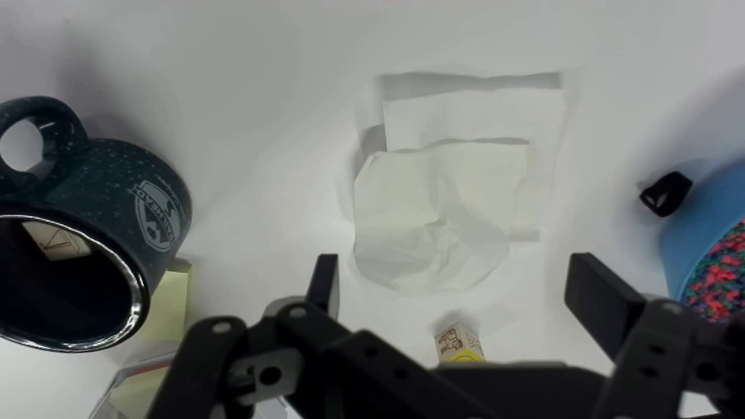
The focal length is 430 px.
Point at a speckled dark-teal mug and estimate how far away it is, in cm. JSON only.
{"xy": [96, 205], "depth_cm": 22.0}
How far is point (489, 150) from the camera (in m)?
0.289
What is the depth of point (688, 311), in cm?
11.4
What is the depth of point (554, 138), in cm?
29.1
